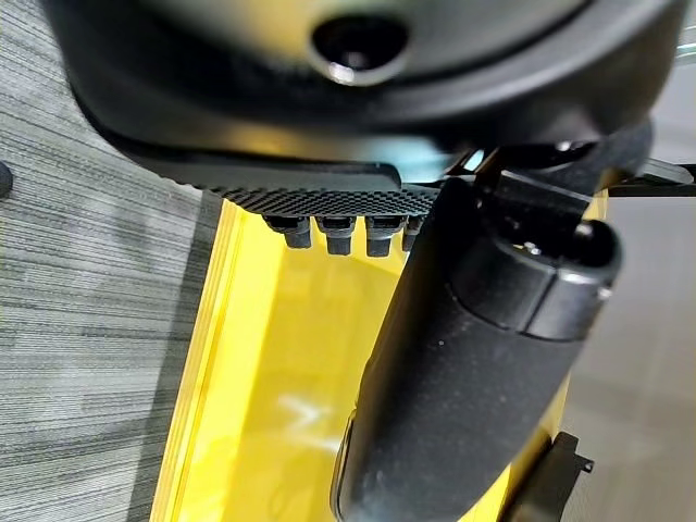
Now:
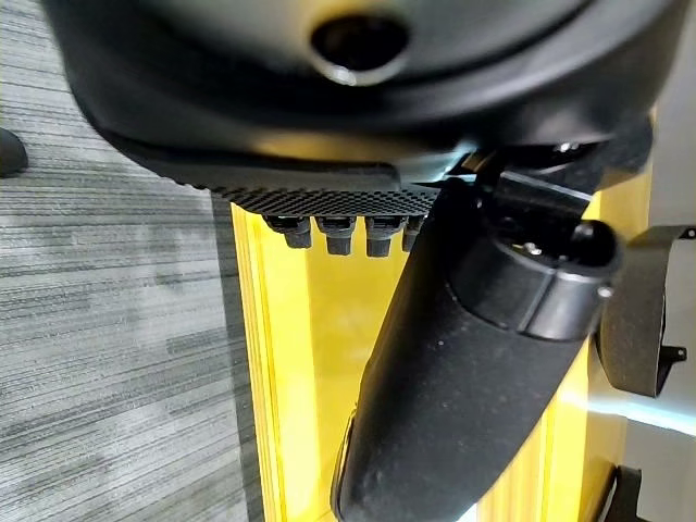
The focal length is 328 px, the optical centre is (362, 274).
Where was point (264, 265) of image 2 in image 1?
[214, 356]
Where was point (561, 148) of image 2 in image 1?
on the gripper
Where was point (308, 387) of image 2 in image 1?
[219, 488]
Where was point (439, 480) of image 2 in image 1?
on the gripper
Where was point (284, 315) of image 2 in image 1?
[218, 408]
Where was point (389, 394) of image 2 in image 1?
on the gripper
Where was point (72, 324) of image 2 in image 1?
out of view
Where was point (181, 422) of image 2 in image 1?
[67, 490]
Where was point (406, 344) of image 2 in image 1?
on the gripper
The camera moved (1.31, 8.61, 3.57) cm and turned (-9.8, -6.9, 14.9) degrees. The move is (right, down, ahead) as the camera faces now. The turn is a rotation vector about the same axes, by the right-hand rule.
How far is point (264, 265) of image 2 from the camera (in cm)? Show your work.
In image 1: (214, 356)
Lens distortion: small
With the camera's turn undone = (214, 356) rotated by (9.8, 6.9, -14.9) degrees = (280, 324)
Shift in y = 324 - 265 = 59 px
Pixels from centre = 324 - 274 = 50 px
Depth = (focal length · move down - pixels from centre · move ahead) / shift = (328 · 8.61 - 50 · 3.57) / 59 = (2824.08 - 178.5) / 59 = 2645.58 / 59 = 44.8 cm
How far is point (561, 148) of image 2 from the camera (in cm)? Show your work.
In image 1: it moves with the camera, so can't triangulate
Depth ≈ 5.3 cm
